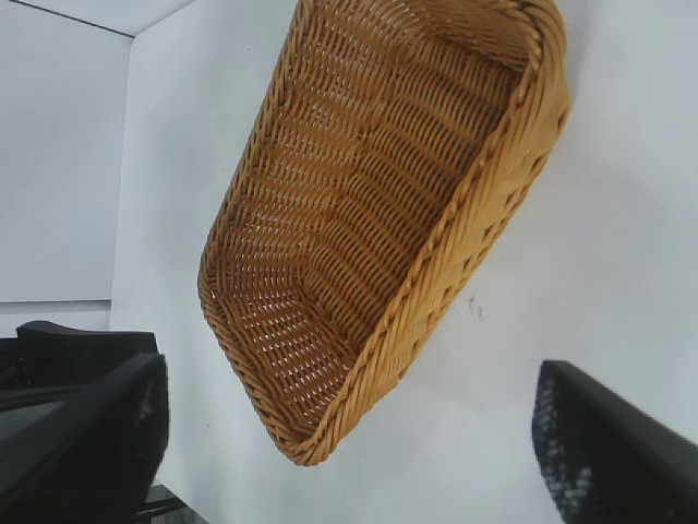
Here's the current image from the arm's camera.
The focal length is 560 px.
**How much farther from the camera is point [279, 491] than point [637, 261], in millimeters?**
185 mm

**Does point [231, 478] lie farther from the camera than point [133, 262]? Yes or no?**
No

**As seen in the photo, which lies farther from the camera: point [474, 249] or point [410, 401]?**
Point [410, 401]

**Can you tell if point [657, 103] is more than 520 mm away from the camera? Yes or no?**
No

**If you stretched a string from point [657, 103] straight to point [410, 401], how long would it be, in millimeters?**
224 mm

